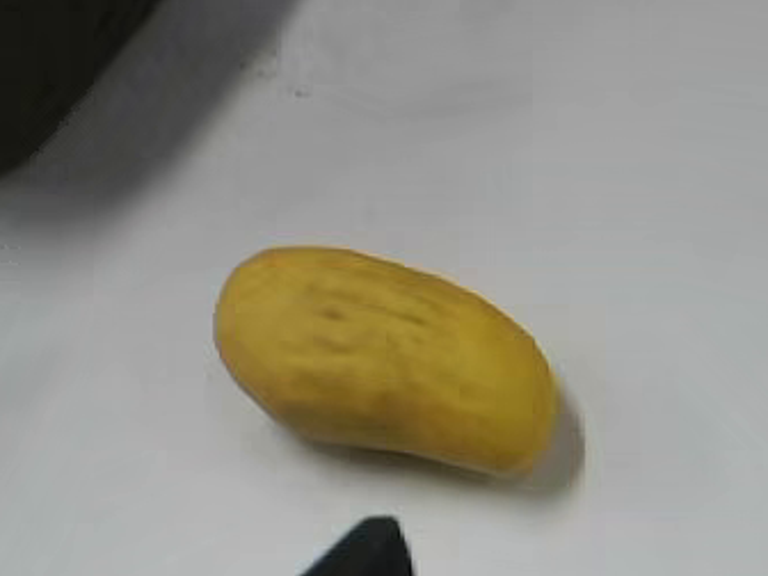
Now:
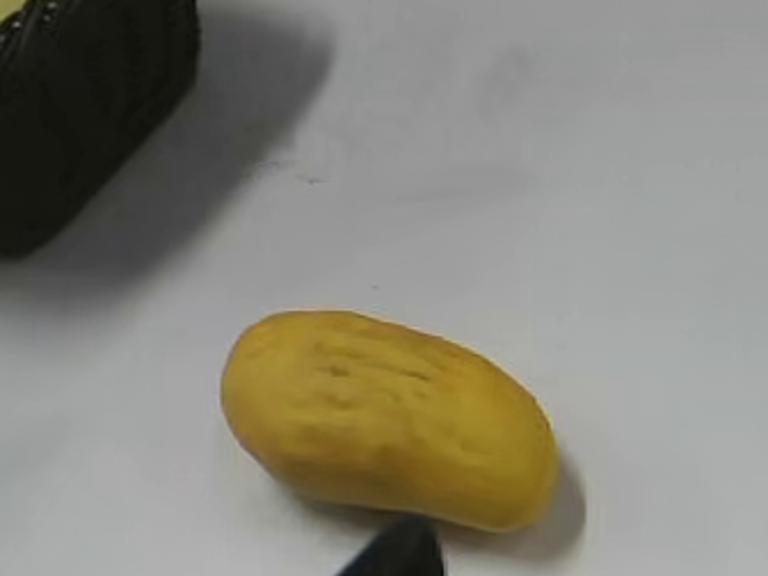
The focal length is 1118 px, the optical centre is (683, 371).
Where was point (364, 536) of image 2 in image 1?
[361, 478]
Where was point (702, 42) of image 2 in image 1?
out of view
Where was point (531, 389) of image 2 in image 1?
[529, 323]
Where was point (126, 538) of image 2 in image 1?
[126, 473]
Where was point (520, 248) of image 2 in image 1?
[516, 171]
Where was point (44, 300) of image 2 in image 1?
[28, 221]
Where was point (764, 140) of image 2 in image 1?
out of view
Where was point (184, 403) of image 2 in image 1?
[177, 333]
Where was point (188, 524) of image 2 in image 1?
[187, 460]
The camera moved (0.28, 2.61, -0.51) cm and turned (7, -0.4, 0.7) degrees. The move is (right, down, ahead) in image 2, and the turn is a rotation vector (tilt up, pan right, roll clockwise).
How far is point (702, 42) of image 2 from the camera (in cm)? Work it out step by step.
Same point in image 1: out of view, so can't triangulate
Estimated depth ≈ 52.6 cm
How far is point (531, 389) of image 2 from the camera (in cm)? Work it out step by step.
Same point in image 1: (529, 323)
Lens distortion: small
Without the rotation = (529, 323) rotated by (-7, 0.4, -0.7) degrees = (537, 462)
Shift in y = 462 − 389 = 73 px
Pixels from centre = 462 − 371 = 91 px
Depth = (focal length × move down − pixels from centre × move ahead) / shift = (1118 × 2.61 − 91 × (-0.51)) / 73 = (2917.98 − (-46.41)) / 73 = 2964.39 / 73 = 40.6 cm
